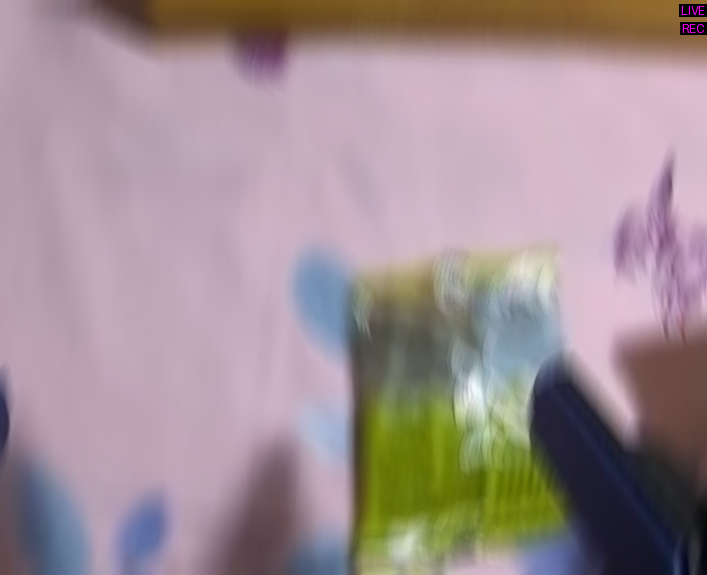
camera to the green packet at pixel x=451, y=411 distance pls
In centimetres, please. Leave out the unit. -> 21.0
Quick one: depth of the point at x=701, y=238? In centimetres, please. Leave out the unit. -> 26.8
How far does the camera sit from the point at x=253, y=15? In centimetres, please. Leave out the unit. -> 24.9
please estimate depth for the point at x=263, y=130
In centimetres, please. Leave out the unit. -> 25.3
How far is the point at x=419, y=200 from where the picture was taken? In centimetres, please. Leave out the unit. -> 25.3
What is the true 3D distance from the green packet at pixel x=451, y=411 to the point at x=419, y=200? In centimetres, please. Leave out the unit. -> 8.6
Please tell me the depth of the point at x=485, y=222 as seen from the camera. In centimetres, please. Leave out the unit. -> 25.4
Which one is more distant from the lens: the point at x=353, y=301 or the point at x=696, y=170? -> point at x=696, y=170
